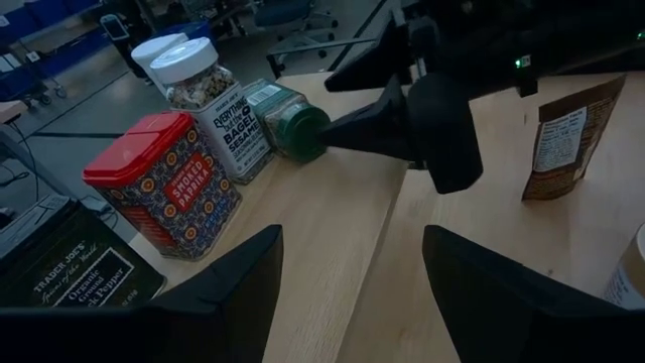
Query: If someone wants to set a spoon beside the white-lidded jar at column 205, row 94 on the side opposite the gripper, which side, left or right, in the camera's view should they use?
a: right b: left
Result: b
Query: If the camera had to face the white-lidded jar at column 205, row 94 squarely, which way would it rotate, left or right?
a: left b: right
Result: a
